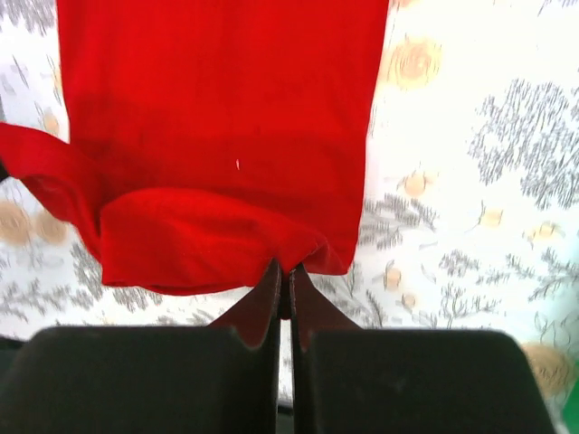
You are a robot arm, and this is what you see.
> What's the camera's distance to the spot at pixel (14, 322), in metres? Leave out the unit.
0.323
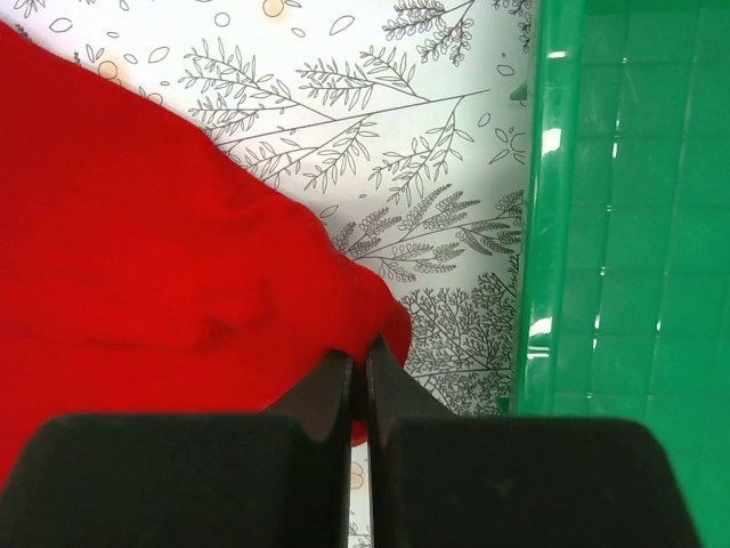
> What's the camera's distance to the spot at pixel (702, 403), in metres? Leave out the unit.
0.195
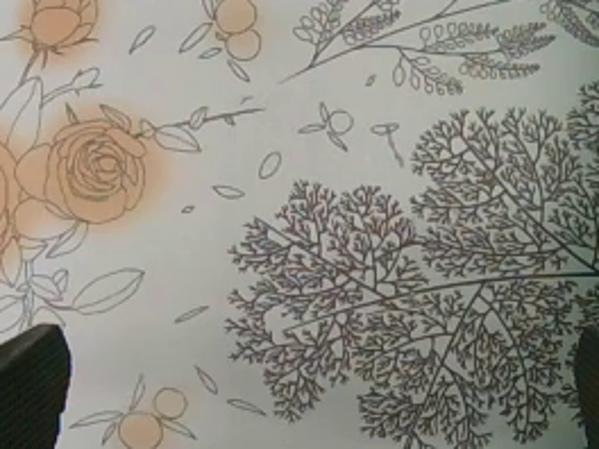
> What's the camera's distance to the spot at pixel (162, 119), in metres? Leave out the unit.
0.221
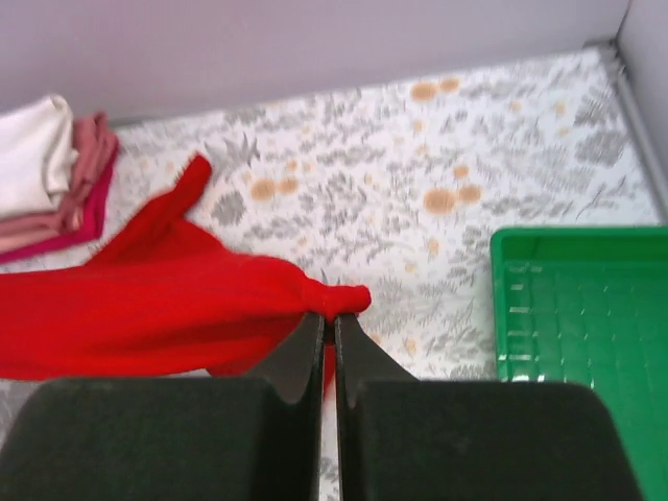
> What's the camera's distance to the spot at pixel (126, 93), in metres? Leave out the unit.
0.730
